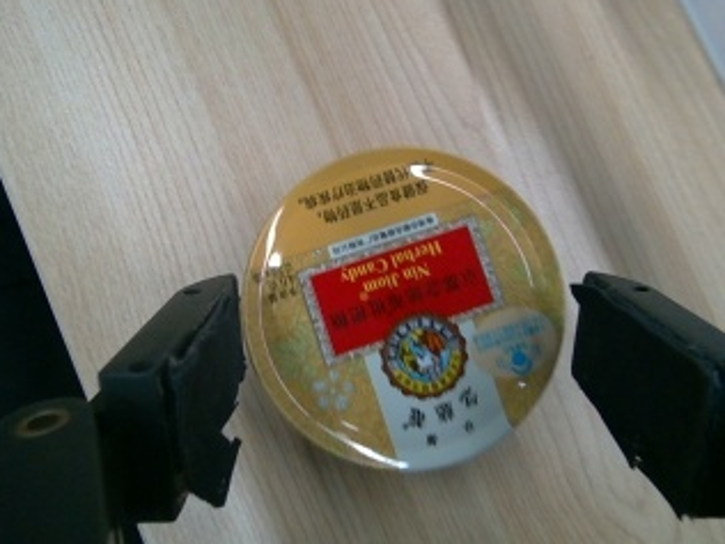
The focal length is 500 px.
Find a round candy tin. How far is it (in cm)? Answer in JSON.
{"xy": [402, 308], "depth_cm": 10.5}
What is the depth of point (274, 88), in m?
0.136
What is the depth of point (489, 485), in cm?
12.5
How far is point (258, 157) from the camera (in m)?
0.133
